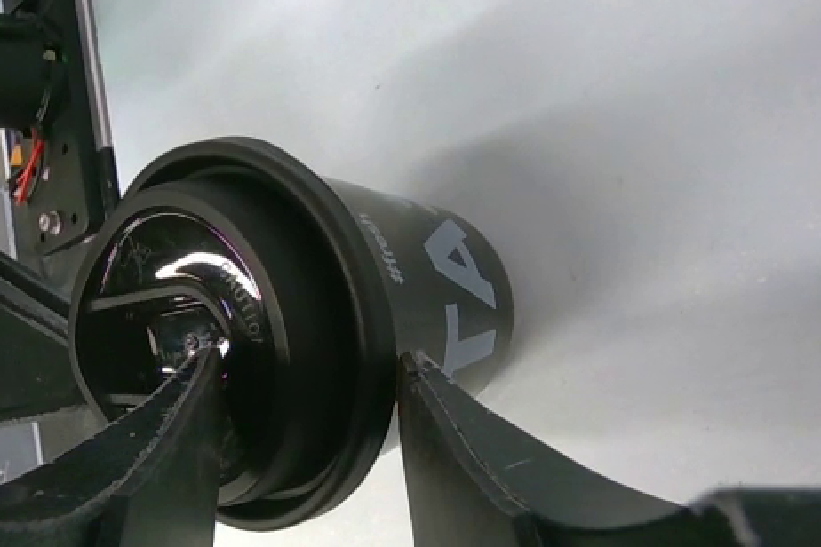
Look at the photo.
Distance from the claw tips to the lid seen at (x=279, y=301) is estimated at 2 centimeters.
